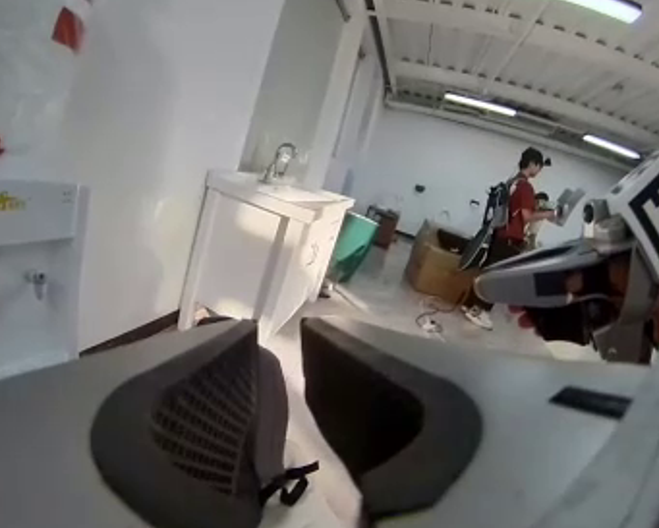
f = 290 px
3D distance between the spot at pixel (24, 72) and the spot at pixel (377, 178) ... 5.06 metres
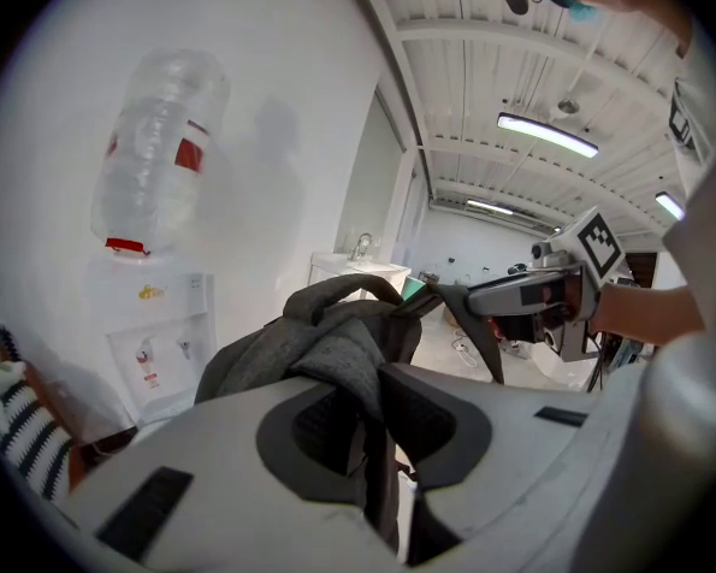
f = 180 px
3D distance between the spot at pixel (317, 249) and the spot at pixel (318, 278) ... 0.20 metres
